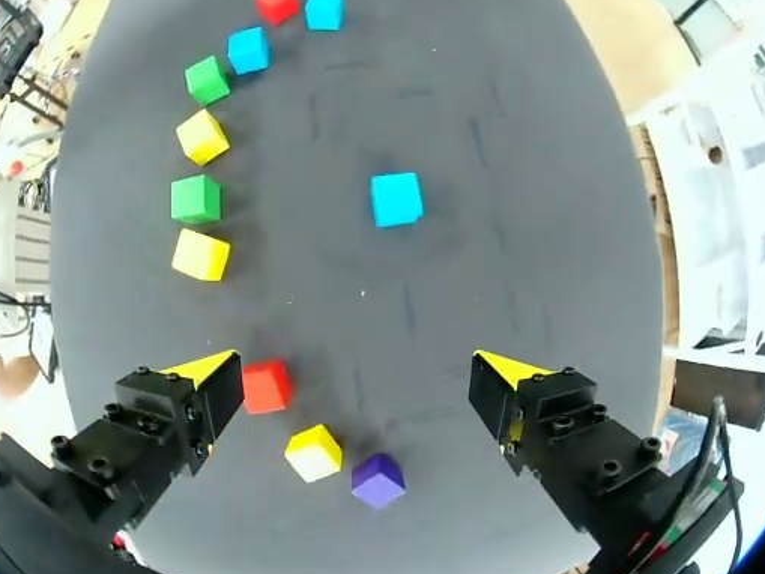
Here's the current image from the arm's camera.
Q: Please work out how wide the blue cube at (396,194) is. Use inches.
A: 1.2 in.
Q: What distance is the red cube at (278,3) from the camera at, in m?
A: 0.230 m.
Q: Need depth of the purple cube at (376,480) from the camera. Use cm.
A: 18.5 cm.
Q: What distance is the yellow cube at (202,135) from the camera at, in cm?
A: 21.0 cm.
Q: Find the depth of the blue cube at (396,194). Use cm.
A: 20.8 cm.
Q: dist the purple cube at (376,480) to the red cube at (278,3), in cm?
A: 41.5 cm.
